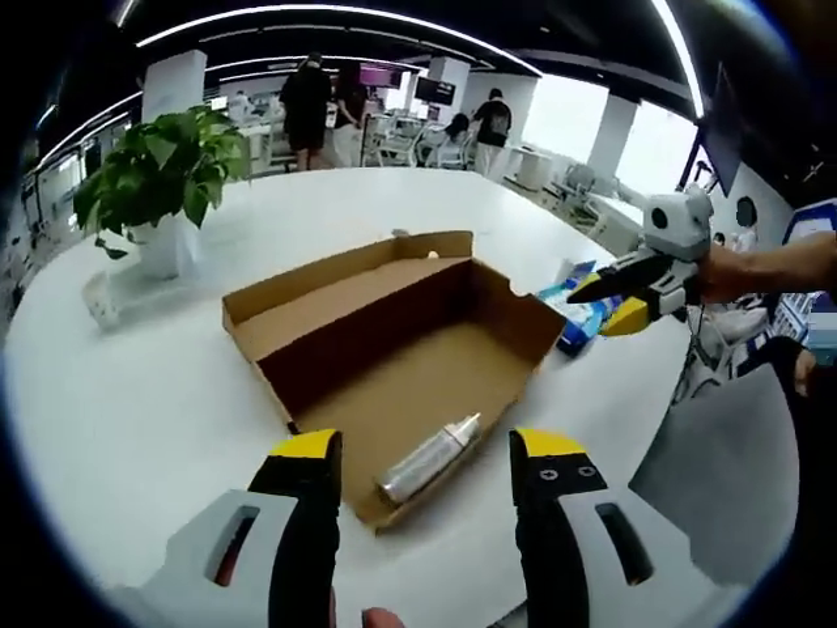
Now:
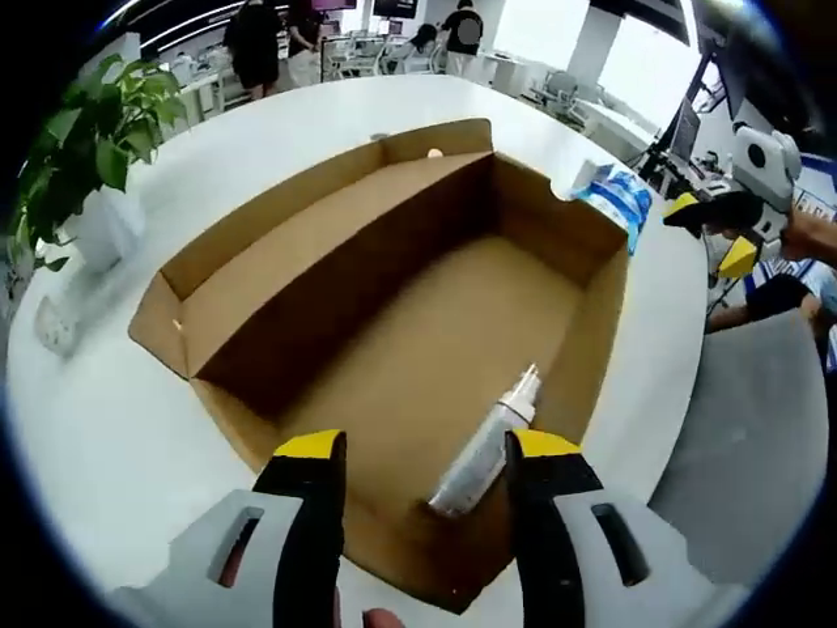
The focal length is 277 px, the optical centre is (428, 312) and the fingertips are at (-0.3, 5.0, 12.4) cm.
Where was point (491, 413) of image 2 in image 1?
[438, 435]
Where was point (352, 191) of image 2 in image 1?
[370, 276]
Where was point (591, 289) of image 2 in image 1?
[535, 363]
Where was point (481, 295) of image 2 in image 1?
[449, 361]
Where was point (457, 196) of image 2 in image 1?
[444, 288]
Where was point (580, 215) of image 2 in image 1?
[530, 307]
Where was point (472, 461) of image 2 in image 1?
[419, 467]
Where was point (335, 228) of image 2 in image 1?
[355, 301]
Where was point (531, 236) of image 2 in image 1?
[496, 321]
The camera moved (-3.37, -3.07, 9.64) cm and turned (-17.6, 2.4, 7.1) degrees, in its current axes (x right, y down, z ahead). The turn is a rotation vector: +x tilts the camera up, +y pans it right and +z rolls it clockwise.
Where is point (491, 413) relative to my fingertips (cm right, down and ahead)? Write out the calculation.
Same point in image 1: (438, 435)
Lens distortion: small
Without the rotation = (438, 435) rotated by (17.6, -2.4, -7.1) degrees = (435, 342)
Disparity in y = 342 - 413 = -71 px
Pixels from centre = 342 - 312 = 30 px
Depth = (focal length * move down - pixels from centre * move ahead) / disparity = (277 * (-3.07) - 30 * 9.64) / (-71) = (-850.39 - 289.2) / (-71) = -1139.59 / (-71) = 16.1 cm
Right of the camera: about 3.9 cm
Down from the camera: about 6.3 cm
From the fingertips = (right, down, depth) - fingertips = (3.9, 6.3, 16.1) - (-0.3, 5.0, 12.4) = (4.2, 1.3, 3.7) cm
Between the fingers? no
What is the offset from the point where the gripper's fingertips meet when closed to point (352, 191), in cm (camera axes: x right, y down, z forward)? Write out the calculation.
Same point in image 1: (370, 276)
Lens distortion: too large to triangulate
Depth by eye: about 24.3 cm
Right of the camera: about -7.4 cm
Down from the camera: about -11.7 cm
From the fingertips = (right, down, depth) - fingertips = (-7.4, -11.7, 24.3) - (-0.3, 5.0, 12.4) = (-7.1, -16.7, 11.9) cm
Between the fingers? no
